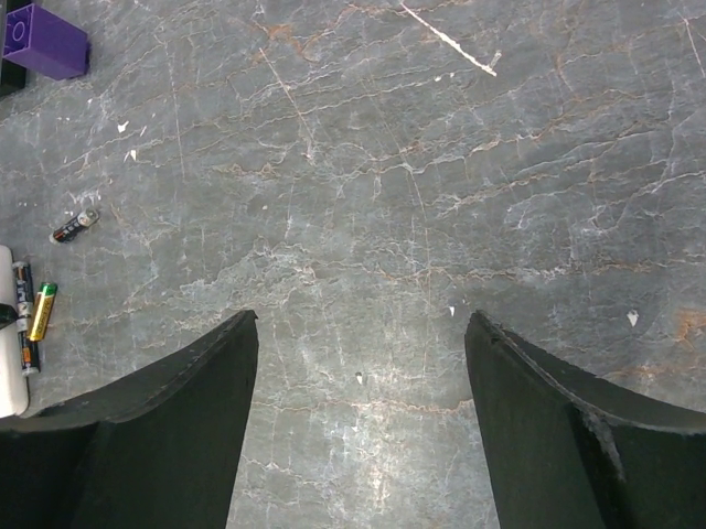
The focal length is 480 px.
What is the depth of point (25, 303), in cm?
34.9
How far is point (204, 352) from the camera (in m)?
0.106
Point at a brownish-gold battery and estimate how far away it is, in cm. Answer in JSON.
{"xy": [47, 287], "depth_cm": 34.1}
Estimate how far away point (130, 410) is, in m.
0.074
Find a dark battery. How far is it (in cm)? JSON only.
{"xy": [77, 225], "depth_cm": 32.9}
